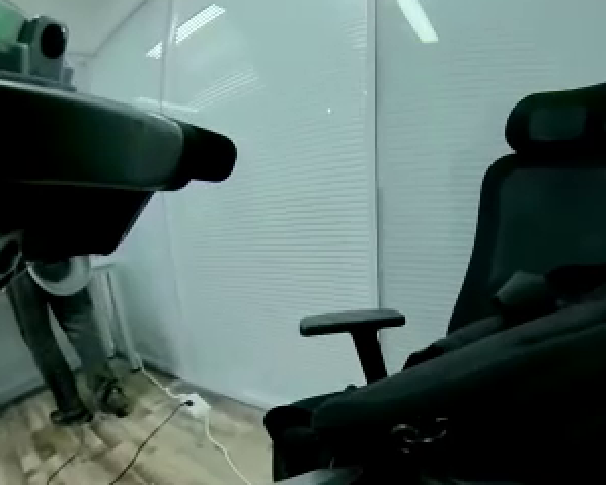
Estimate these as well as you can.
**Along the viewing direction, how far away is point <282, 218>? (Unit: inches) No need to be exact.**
48

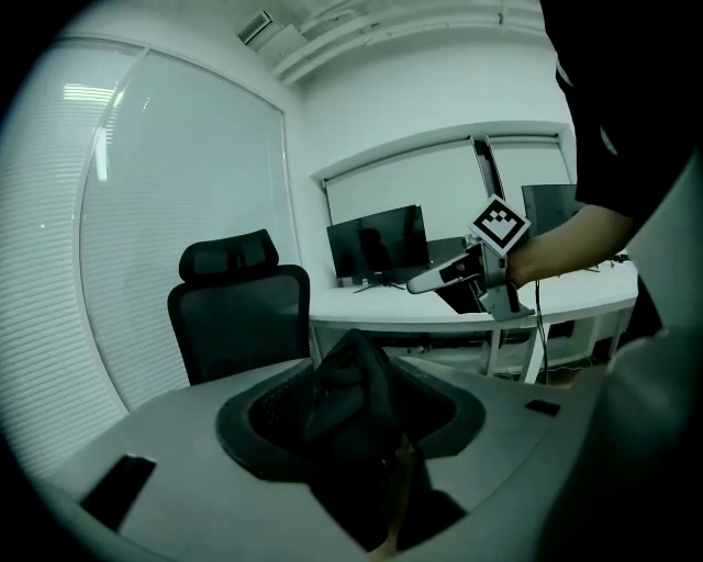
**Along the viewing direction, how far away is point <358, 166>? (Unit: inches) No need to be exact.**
53

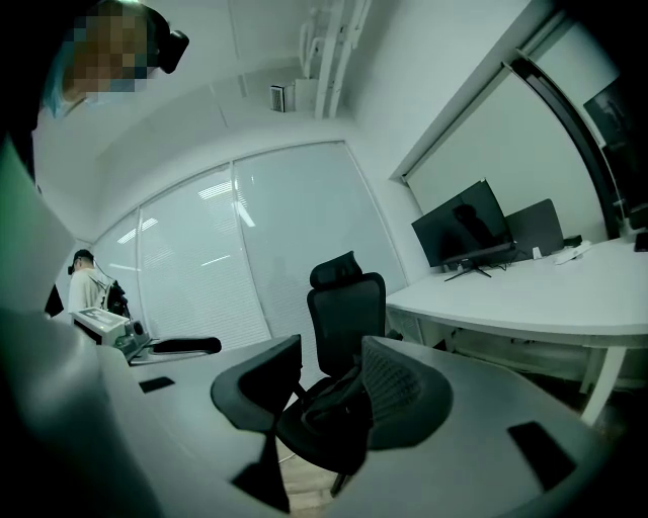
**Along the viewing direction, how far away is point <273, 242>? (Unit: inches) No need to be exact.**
46

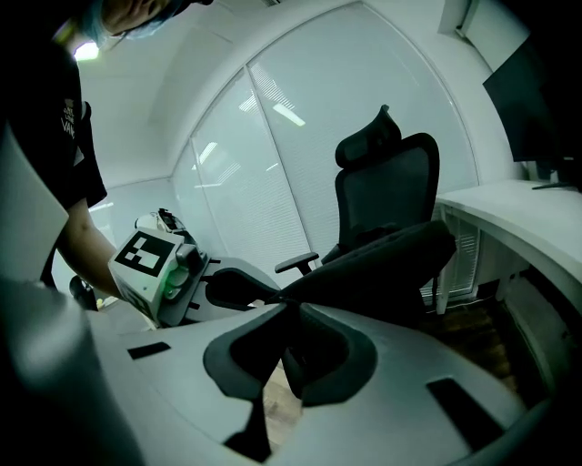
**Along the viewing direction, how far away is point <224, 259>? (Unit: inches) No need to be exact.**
7

